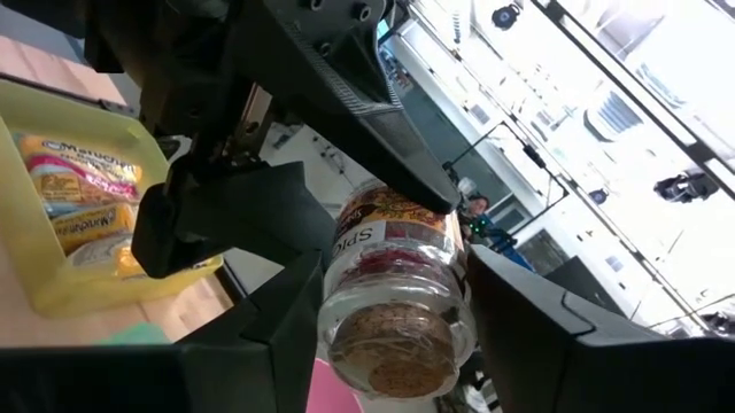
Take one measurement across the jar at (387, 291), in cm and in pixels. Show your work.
True span ≈ 3.5 cm
Edges: (324, 282), (468, 303)
Span in the image = sqrt((468 - 324)^2 + (303 - 282)^2) = 146 px
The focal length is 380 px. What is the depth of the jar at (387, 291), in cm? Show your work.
Distance = focal length * true span / span in the image = 380 * 3.5 / 146 = 9.1 cm
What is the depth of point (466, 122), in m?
4.535
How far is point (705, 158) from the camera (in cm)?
288.2
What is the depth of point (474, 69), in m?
4.473
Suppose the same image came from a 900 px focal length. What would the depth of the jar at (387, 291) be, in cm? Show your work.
Distance = focal length * true span / span in the image = 900 * 3.5 / 146 = 21.6 cm
